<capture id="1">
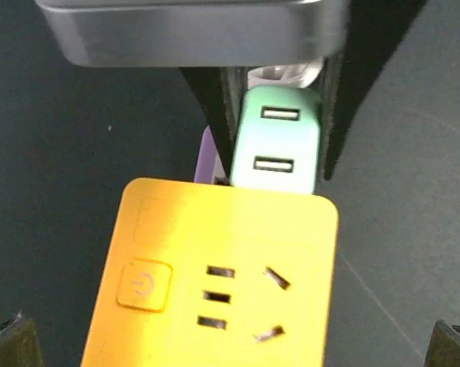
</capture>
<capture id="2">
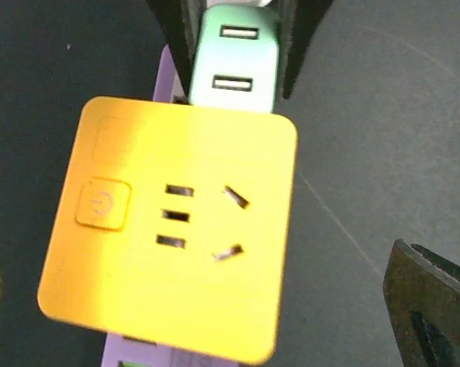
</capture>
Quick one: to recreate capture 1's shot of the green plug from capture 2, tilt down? No.
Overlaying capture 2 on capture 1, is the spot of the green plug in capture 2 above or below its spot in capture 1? Above.
